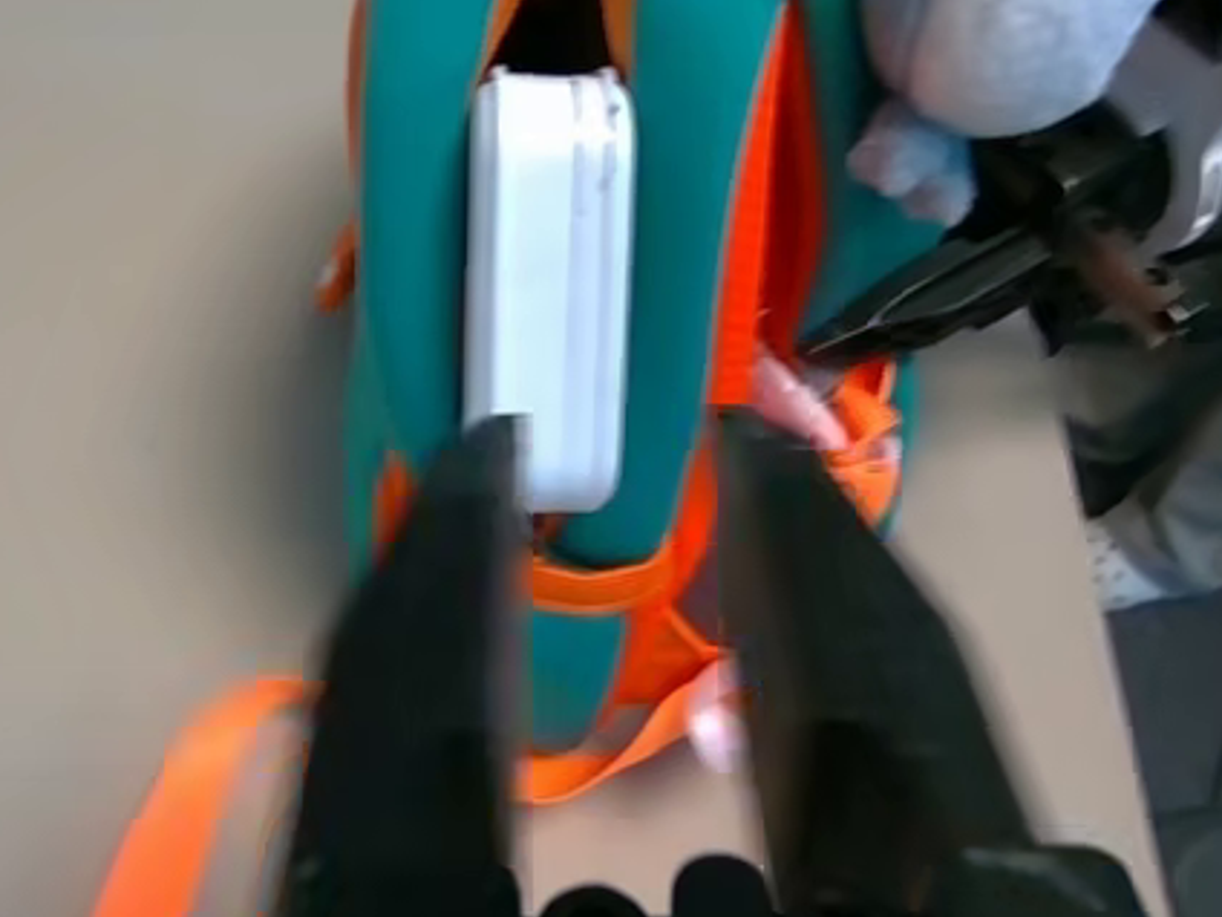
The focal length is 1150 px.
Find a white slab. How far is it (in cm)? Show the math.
Pixel: (551, 281)
Endpoints: (541, 512), (555, 76)
Apparent span = √((555 − 541)² + (512 − 76)²) = 436 px
True span ≈ 8.6 cm
Distance = focal length × true span / apparent span = 1150 × 8.6 / 436 = 22.7 cm
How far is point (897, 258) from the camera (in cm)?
28.7
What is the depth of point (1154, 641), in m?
1.420
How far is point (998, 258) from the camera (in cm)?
30.3
